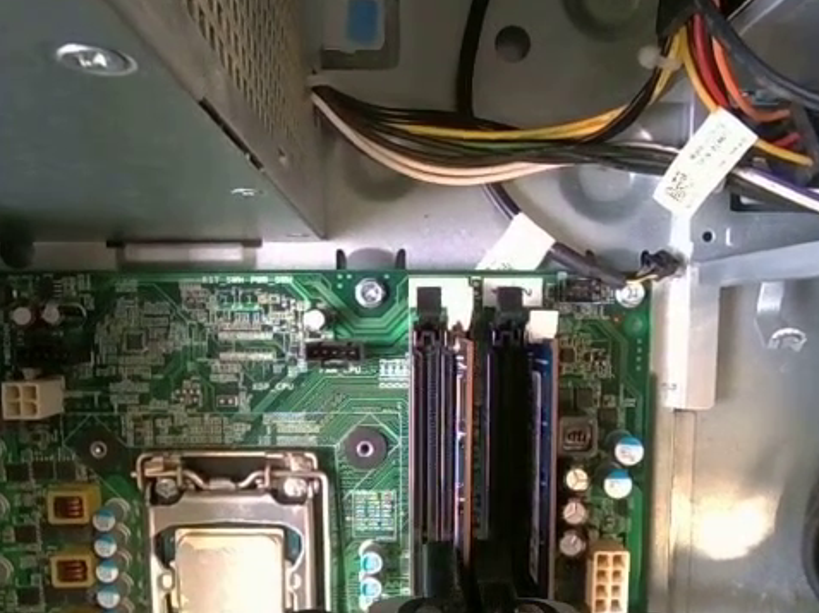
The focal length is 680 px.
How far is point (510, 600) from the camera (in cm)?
13.2
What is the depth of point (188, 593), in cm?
19.0
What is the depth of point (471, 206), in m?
0.194
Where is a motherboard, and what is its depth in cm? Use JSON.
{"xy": [121, 469], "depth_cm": 19.1}
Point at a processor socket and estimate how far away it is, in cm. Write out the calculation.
Pixel: (239, 517)
Edges: (150, 562), (328, 545)
Apparent size = √((328 - 150)² + (562 - 545)²) = 179 px
True size ≈ 5.0 cm
Depth = focal length × true size / apparent size = 680 × 5.0 / 179 = 19.0 cm
